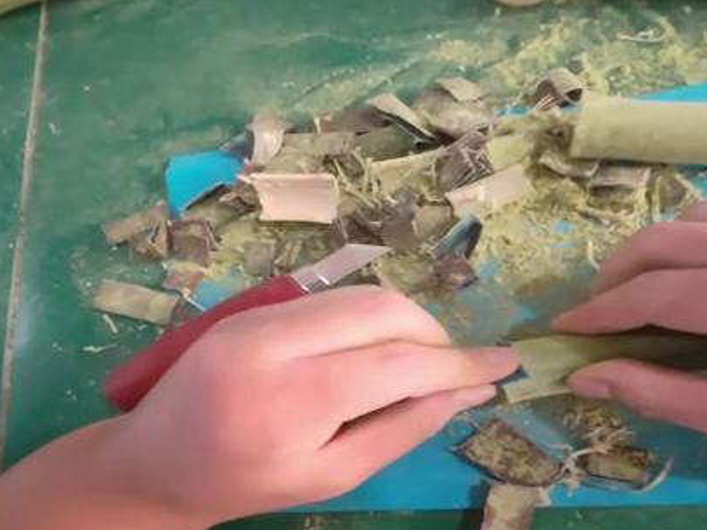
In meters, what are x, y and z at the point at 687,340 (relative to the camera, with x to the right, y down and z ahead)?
(0.106, 0.031, 0.163)

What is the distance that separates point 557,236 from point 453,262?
0.142ft

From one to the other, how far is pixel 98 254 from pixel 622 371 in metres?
0.239

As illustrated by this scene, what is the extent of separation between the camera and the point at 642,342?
0.551 feet

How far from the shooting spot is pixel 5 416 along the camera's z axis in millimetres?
269

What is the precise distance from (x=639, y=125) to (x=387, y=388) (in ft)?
0.502

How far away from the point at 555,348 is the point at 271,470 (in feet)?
0.331

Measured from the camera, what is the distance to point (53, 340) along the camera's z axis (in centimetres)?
27.5

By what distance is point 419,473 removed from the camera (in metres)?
0.197

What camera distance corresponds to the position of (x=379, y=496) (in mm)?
199

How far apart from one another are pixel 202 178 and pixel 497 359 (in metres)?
0.180

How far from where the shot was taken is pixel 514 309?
0.211 m

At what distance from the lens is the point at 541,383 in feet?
0.577

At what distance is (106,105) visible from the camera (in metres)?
0.319

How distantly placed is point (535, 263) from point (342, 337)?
10.4cm

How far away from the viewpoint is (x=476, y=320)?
213mm

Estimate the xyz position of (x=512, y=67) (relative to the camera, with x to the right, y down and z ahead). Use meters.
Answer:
(0.070, -0.109, 0.257)

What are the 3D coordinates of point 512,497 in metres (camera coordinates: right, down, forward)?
(0.055, 0.107, 0.177)
